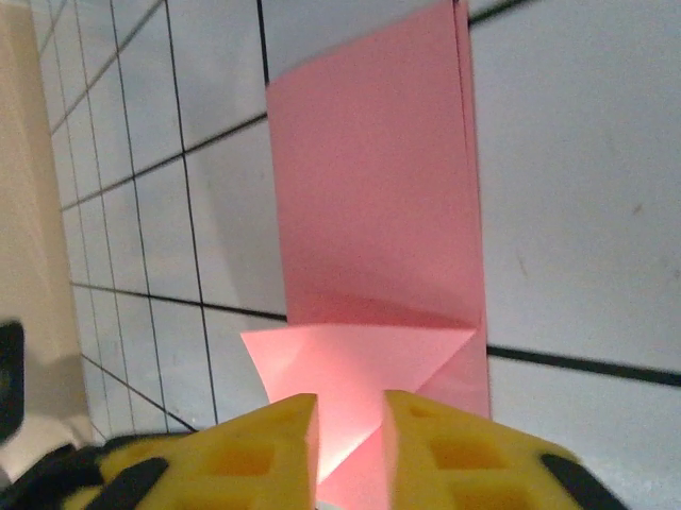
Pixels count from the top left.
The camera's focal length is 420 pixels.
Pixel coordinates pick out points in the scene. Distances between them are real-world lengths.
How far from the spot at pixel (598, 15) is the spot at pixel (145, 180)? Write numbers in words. Thirty-one centimetres.
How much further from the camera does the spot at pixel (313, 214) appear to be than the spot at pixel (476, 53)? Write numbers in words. Six centimetres.
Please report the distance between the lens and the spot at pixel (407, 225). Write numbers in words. Fifteen centimetres.
